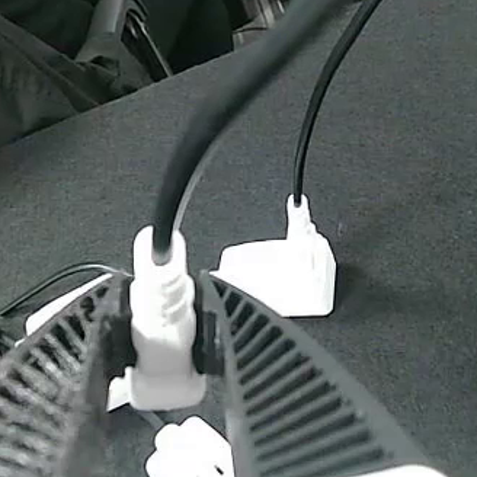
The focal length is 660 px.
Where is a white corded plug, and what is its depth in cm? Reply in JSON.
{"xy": [288, 274], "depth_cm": 26.9}
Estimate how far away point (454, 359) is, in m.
0.243
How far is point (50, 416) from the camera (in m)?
0.097
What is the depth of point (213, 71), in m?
0.415
